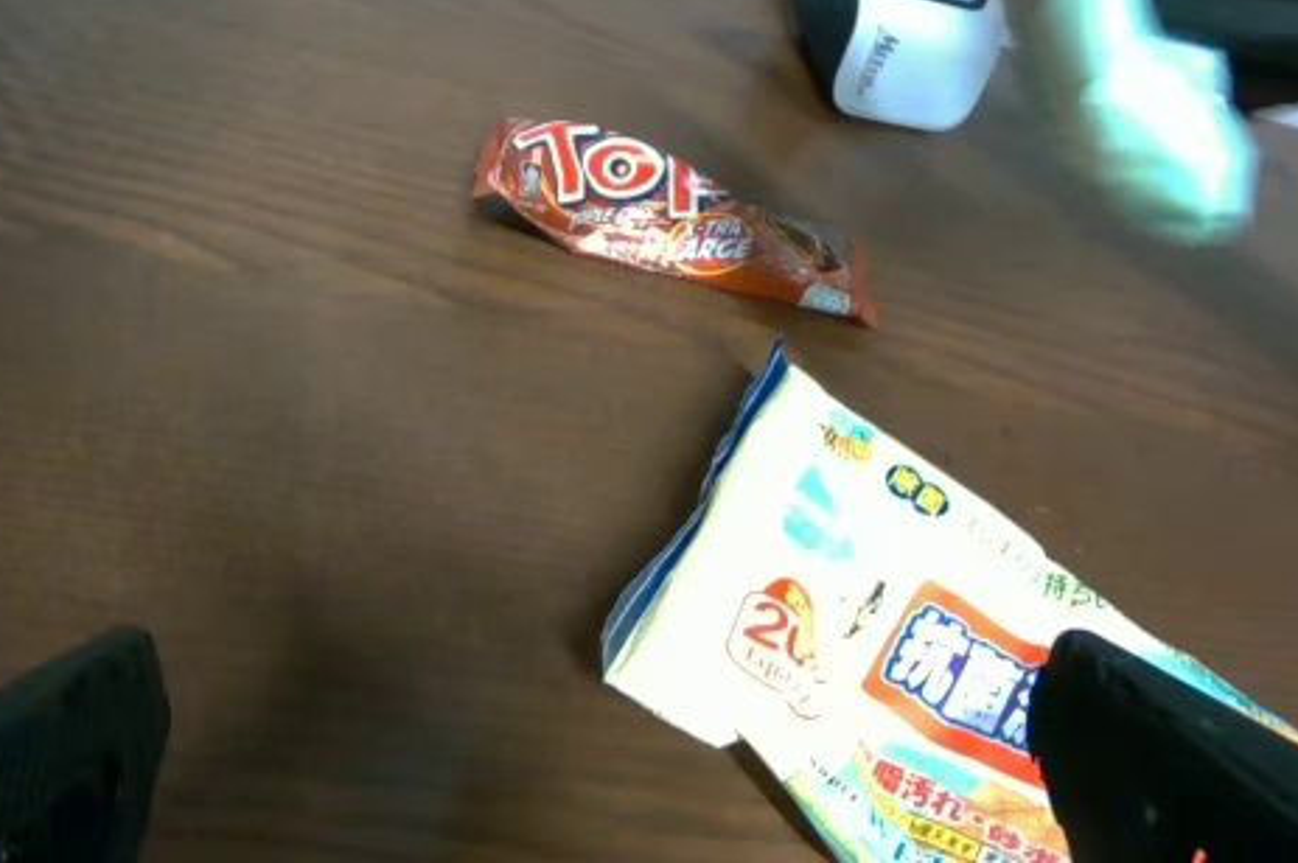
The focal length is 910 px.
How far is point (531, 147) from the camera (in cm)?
33.5
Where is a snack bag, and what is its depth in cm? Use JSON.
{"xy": [606, 194], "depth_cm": 33.7}
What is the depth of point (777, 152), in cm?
44.4
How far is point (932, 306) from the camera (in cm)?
39.6
